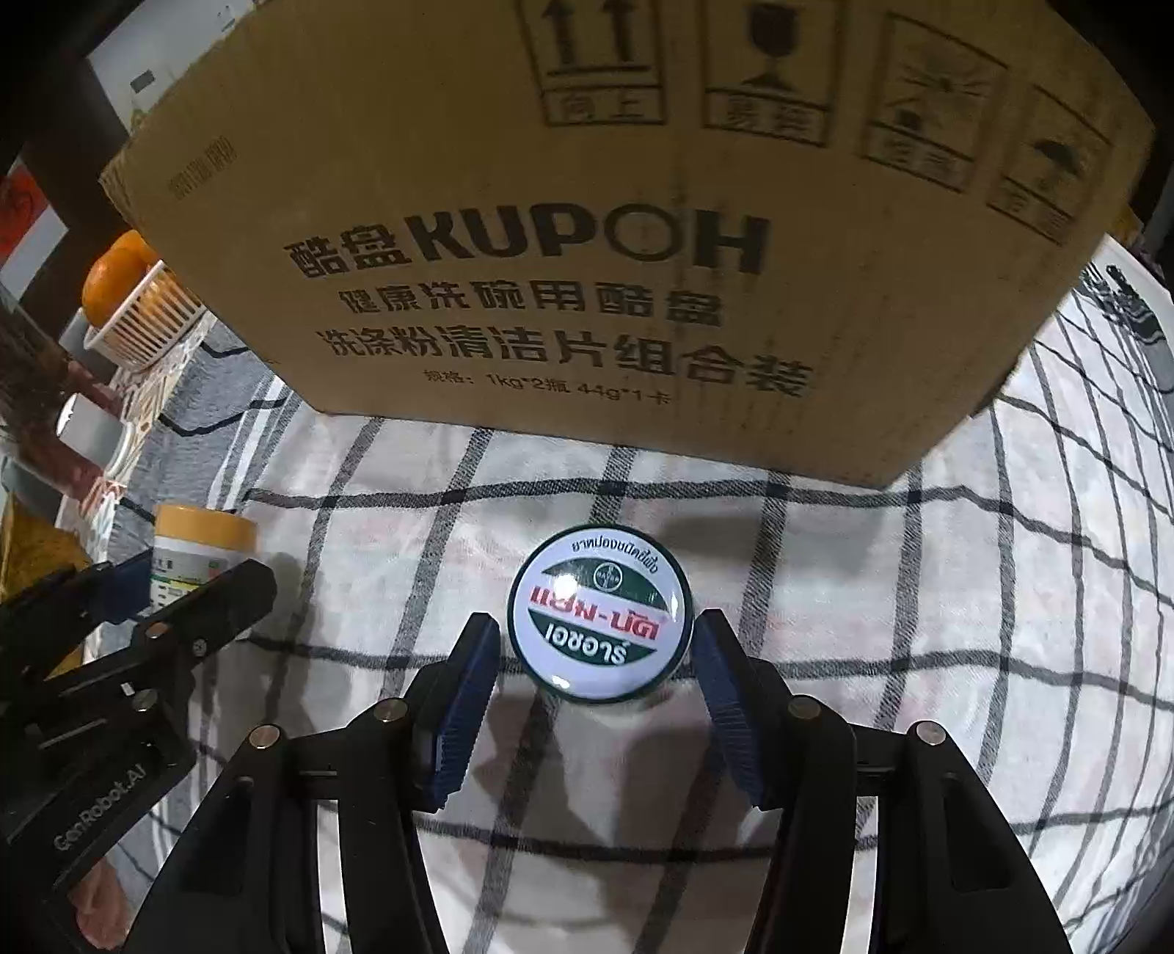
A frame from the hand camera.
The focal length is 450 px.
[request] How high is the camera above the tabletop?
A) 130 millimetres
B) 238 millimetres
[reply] A
